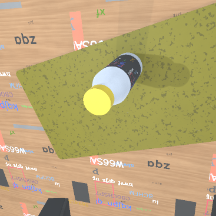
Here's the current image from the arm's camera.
the bottle at (113,84) camera depth	23.1 cm.
the surface at (177,55) depth	31.0 cm.
camera range to the surface at (81,27)	34.1 cm.
proximity winner the surface at (180,184) vs the surface at (204,14)	The surface at (204,14).
the surface at (41,177) range from camera	53.4 cm.
